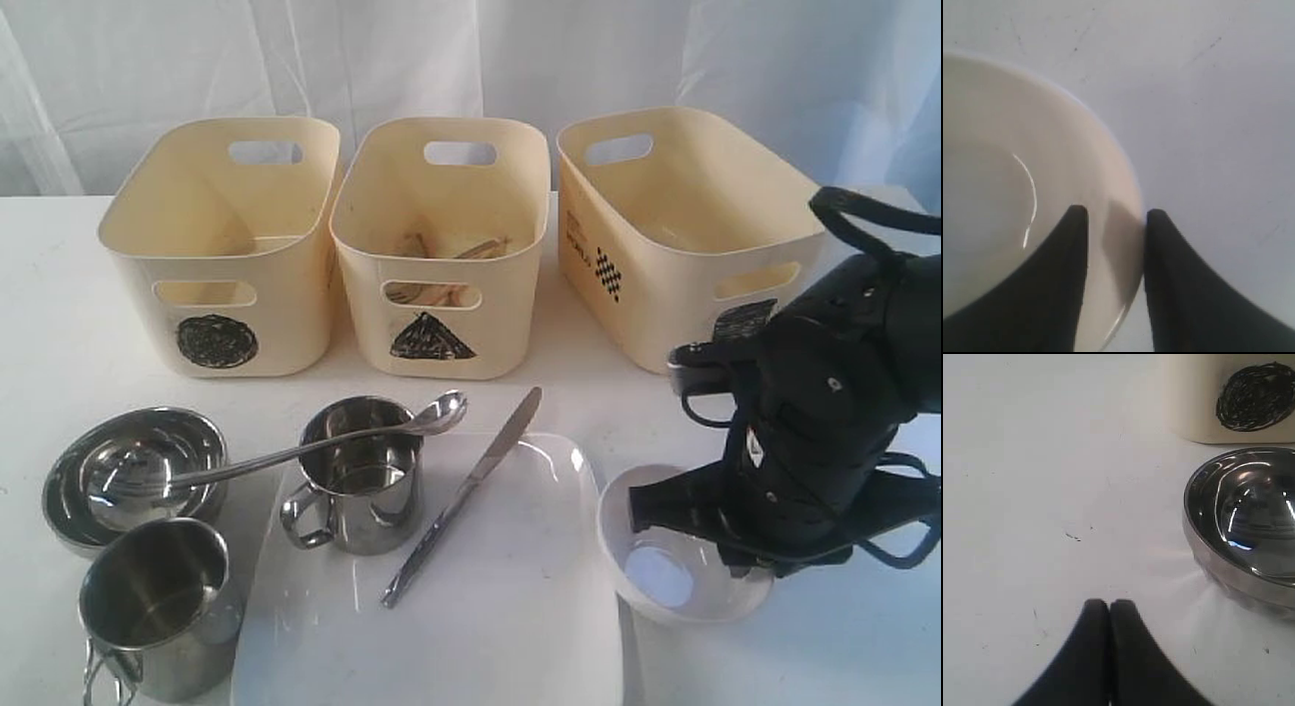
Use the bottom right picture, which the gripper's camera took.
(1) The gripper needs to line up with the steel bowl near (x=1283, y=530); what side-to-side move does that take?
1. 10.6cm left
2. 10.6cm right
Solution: 2
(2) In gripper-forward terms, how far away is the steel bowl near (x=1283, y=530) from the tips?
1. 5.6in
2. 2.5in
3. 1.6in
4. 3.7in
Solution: 1
